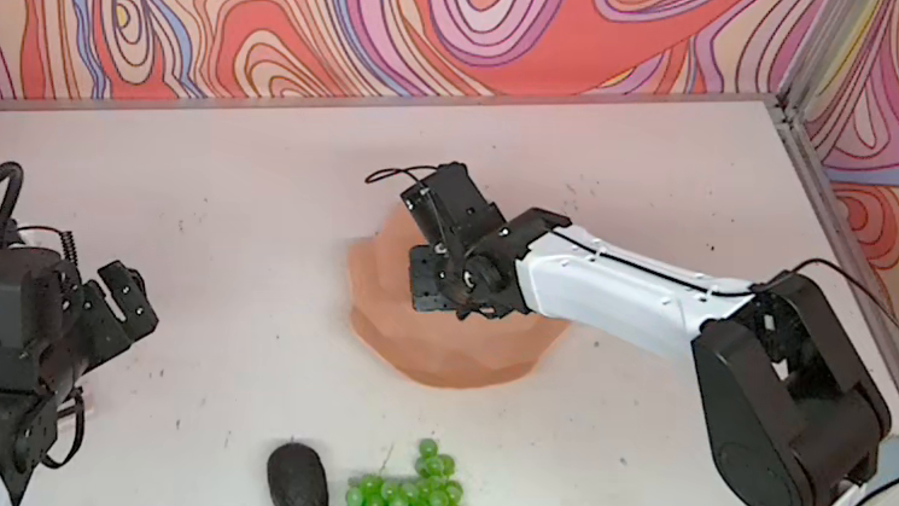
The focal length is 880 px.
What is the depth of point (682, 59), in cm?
124.7
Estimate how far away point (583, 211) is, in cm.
113.1
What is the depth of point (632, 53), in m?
1.227
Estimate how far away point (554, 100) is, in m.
1.285
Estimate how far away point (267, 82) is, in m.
1.257
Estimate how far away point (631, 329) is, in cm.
61.6
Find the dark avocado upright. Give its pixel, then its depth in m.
(298, 484), 0.840 m
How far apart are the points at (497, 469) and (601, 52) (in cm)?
60.6
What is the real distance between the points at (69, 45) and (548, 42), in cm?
65.5
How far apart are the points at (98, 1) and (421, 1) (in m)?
0.422
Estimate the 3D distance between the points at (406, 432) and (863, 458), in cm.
46.6
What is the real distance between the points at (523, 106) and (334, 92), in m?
0.271
